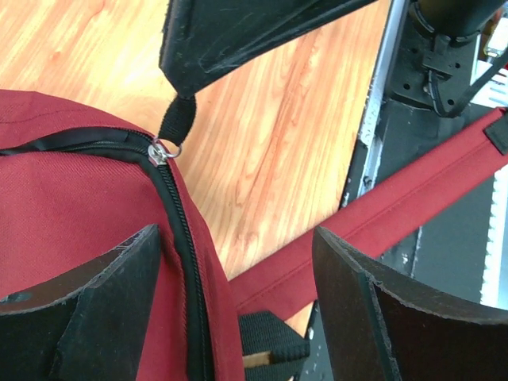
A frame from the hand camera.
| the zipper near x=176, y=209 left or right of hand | left |
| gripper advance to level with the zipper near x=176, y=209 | 0.7 centimetres |
